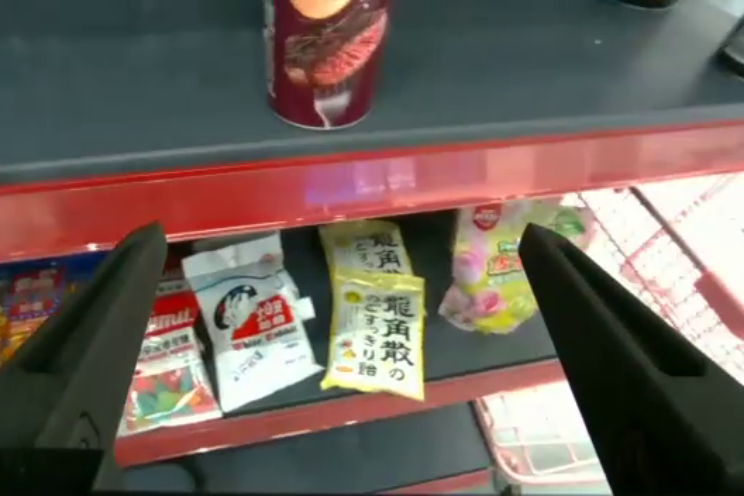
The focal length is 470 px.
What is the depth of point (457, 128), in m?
0.275
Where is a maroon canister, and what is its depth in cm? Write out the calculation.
Location: (329, 58)
Edges: (268, 64), (376, 64)
Apparent span = 376 - 268 = 108 px
Real span ≈ 6.0 cm
Depth = focal length × real span / apparent span = 470 × 6.0 / 108 = 26.1 cm
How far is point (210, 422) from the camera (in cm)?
57.1
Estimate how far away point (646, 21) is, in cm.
40.1
